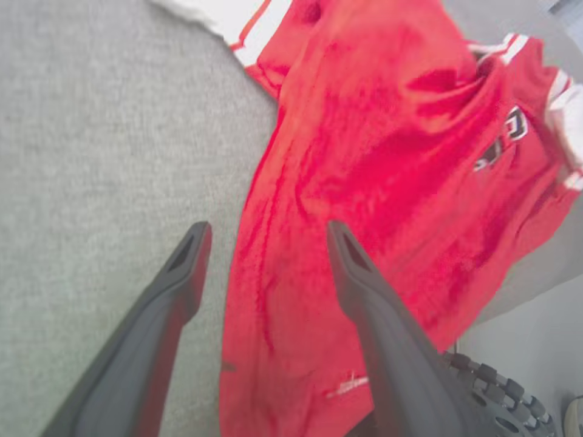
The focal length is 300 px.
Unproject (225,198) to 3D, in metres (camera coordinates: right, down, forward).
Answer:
(-0.034, -0.010, 0.149)

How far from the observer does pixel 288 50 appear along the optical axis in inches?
6.42

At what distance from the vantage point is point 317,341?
0.14 meters

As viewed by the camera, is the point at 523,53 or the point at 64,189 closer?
the point at 64,189

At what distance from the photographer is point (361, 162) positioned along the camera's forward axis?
150 mm

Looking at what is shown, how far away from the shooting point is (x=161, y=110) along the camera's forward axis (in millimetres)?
145

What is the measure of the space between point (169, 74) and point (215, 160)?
52 mm

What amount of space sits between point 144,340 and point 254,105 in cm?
13.7

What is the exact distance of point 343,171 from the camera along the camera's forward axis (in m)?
0.15

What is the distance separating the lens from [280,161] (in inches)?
6.00

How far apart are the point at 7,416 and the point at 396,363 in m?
0.14

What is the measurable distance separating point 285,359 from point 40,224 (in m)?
0.12

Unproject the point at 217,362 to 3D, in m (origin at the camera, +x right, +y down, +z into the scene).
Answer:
(-0.034, 0.065, 0.134)

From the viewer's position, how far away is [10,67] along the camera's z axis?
12.2cm

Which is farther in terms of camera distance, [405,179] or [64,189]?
[405,179]

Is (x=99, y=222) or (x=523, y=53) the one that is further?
(x=523, y=53)

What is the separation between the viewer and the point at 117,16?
147mm
